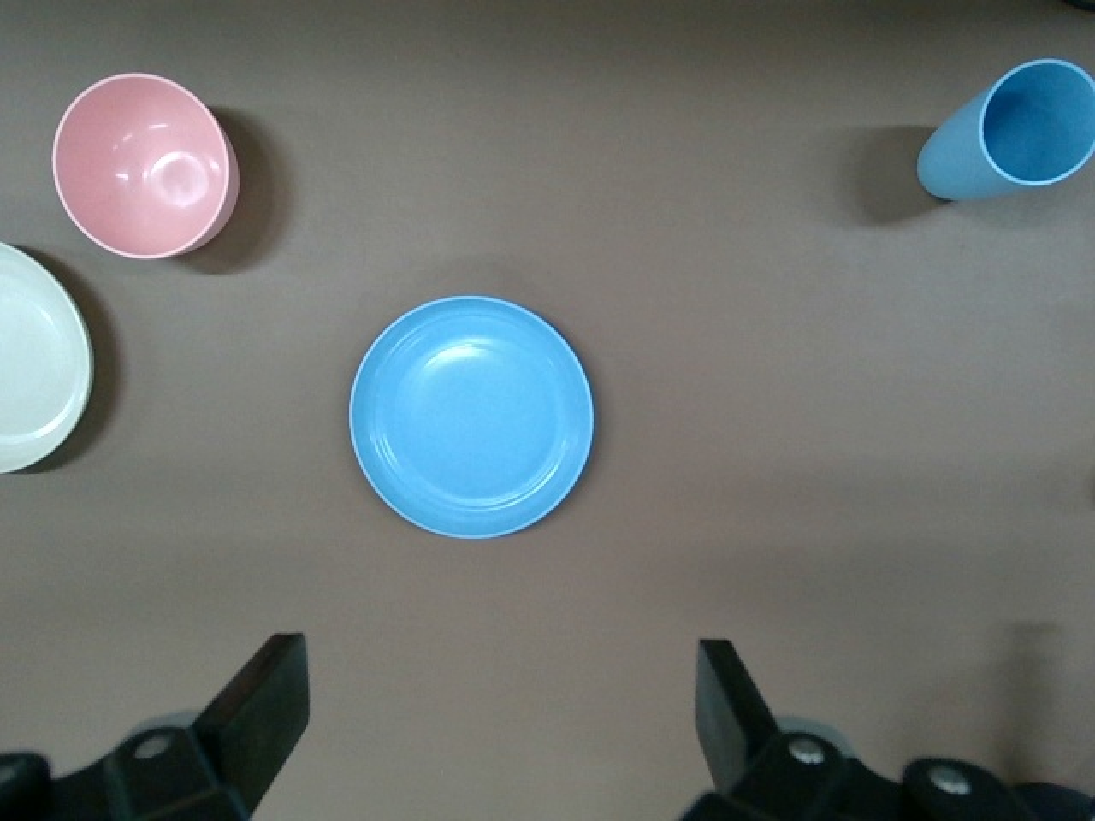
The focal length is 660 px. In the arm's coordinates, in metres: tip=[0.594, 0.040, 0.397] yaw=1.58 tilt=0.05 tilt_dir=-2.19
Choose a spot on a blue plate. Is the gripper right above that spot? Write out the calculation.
Blue plate: pixel (469, 397)
Where the gripper would land: (555, 445)
Offset right in the image ≈ -0.071 m
Offset up in the image ≈ 0.041 m
Image right, in the arm's axes = (cos(yaw), sin(yaw)) = (cos(1.58), sin(1.58)) = (-0.009, 1.000)
Image up, in the arm's axes = (-sin(yaw), cos(yaw)) = (-1.000, -0.009)
Move = offset right × image right + offset up × image up = -0.071 × (-0.009, 1.000) + 0.041 × (-1.000, -0.009) = (-0.040, -0.071) m
Target = tip + move = (0.594, 0.040) + (-0.040, -0.071) = (0.554, -0.031) m
Distance to move = √((-0.040)² + (-0.071)²) = 0.081 m
Lined up (within 0.02 m)? 0.081 ≥ 0.02, so no
